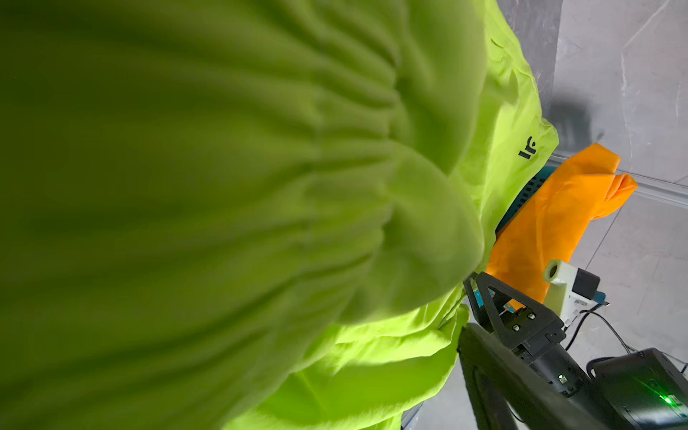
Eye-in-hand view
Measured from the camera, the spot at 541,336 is 266 mm away.
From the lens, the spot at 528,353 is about 271 mm away.
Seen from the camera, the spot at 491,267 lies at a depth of 400 mm.
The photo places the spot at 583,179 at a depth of 335 mm.
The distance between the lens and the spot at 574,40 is 299 mm.
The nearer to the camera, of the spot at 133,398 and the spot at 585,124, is the spot at 133,398.
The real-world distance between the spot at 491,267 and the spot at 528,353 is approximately 147 mm.
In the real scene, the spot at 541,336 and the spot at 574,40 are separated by 336 mm, point to point.
